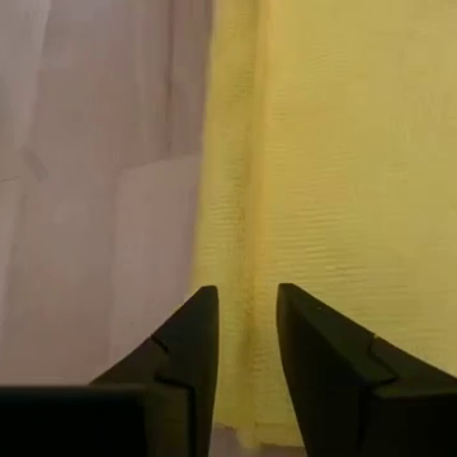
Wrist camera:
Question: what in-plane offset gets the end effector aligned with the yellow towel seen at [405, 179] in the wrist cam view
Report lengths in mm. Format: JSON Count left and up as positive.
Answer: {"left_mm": -48, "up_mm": 28}

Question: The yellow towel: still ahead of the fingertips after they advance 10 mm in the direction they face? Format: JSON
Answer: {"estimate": true}

